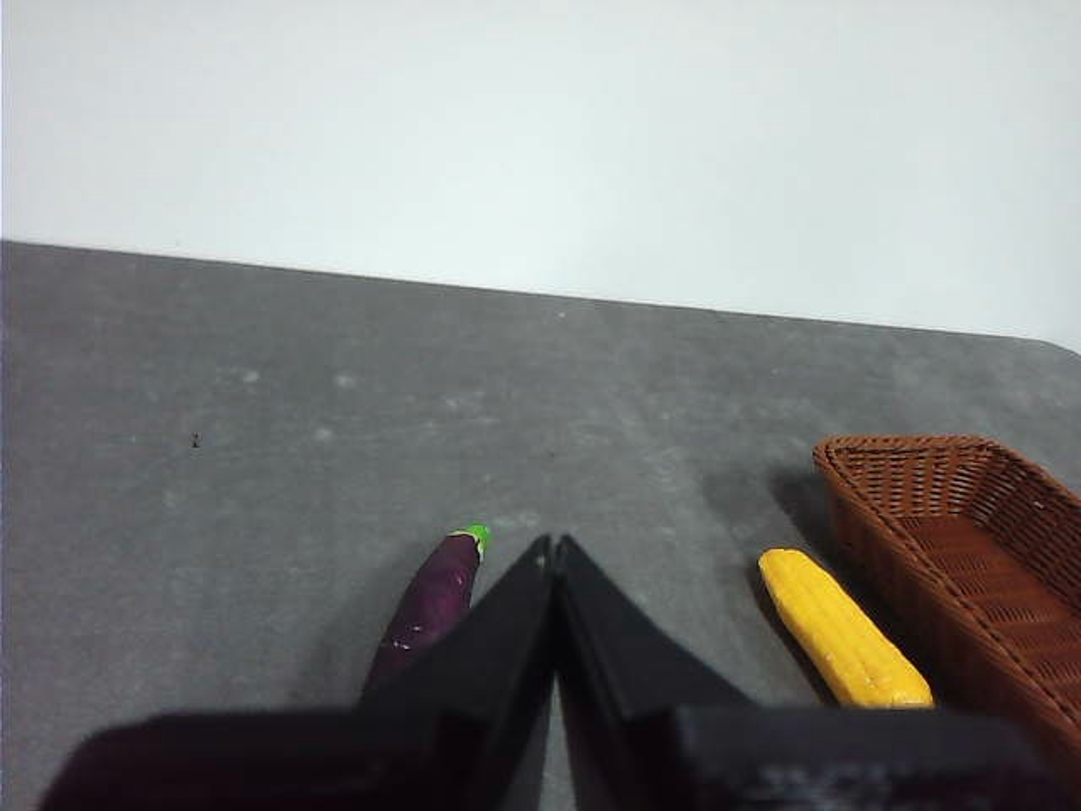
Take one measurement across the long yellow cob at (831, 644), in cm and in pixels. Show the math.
Physical size: about 3.7 cm
Edges: (812, 661), (864, 615)
Size in pixels = sqrt((864 - 812)^2 + (661 - 615)^2) = 69 px
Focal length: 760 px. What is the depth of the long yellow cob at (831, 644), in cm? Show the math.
Depth = focal length * physical size / size in pixels = 760 * 3.7 / 69 = 40.8 cm
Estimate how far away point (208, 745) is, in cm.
5.4
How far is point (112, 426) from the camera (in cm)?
47.7
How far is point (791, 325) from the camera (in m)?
0.872
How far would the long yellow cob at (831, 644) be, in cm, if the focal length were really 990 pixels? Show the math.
Depth = focal length * physical size / size in pixels = 990 * 3.7 / 69 = 53.1 cm
